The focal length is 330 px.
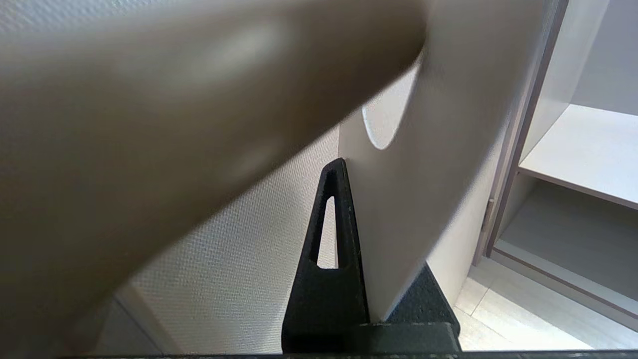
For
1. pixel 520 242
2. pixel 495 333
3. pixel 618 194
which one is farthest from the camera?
pixel 520 242

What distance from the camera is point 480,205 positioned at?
822mm

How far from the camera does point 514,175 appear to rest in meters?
0.905

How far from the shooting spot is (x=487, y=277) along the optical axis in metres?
1.091

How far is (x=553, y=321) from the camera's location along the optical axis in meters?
0.952

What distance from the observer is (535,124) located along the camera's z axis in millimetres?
882

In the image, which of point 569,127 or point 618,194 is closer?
point 618,194

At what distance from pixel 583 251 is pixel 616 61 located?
604 millimetres

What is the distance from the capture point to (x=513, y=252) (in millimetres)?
1114

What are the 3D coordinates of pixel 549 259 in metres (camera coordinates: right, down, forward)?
(0.756, 0.248, 1.062)

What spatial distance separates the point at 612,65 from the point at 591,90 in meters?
0.091

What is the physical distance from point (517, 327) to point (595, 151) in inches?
22.13

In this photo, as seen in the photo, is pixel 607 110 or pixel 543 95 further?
pixel 607 110

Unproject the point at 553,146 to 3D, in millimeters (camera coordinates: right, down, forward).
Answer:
(705, -116, 974)

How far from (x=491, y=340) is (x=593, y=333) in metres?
0.280

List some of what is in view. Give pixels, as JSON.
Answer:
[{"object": "sign", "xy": [413, 199]}, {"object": "blurred door handle", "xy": [175, 99]}]

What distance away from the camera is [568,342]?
0.903 m

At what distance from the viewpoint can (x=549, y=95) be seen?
2.877 ft
